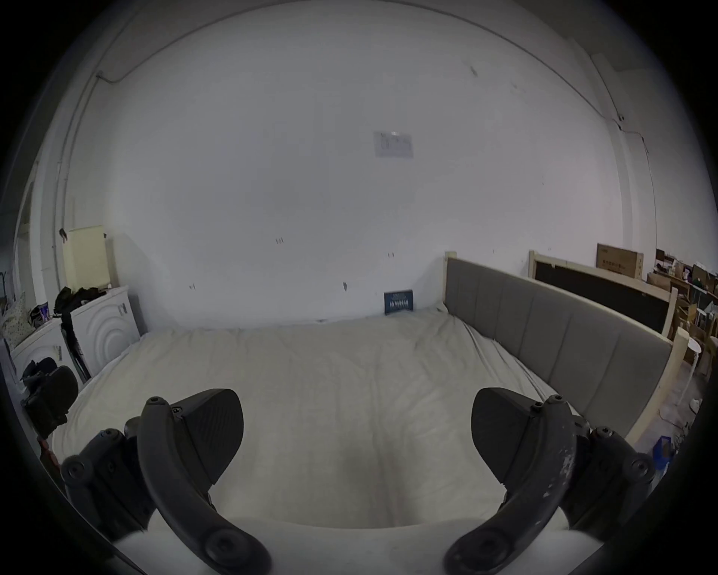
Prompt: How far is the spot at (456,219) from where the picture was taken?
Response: 118.6 centimetres

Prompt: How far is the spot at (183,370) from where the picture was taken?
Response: 64.7 centimetres

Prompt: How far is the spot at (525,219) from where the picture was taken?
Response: 124.8 centimetres

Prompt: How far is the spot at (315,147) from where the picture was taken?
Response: 98.0 centimetres

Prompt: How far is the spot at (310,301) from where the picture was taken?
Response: 119.7 centimetres

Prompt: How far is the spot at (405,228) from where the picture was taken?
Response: 116.3 centimetres

